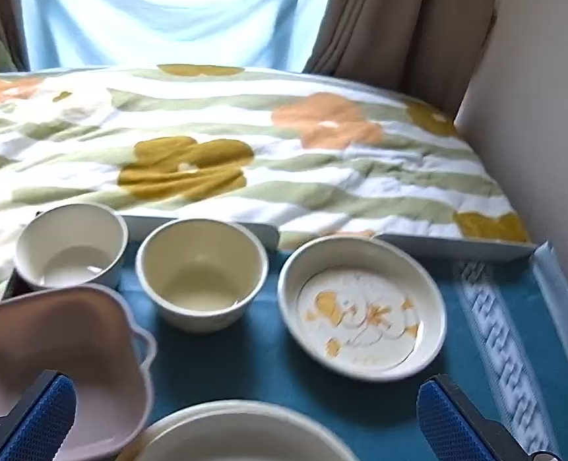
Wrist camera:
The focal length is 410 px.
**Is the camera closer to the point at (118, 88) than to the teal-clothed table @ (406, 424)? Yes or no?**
no

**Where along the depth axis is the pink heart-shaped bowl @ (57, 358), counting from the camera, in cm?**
roughly 29.7 cm

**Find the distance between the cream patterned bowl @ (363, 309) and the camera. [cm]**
roughly 40.1 cm

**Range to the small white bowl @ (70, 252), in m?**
roughly 0.375 m

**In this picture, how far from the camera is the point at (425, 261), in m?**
roughly 0.470 m

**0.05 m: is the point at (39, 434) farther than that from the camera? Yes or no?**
yes

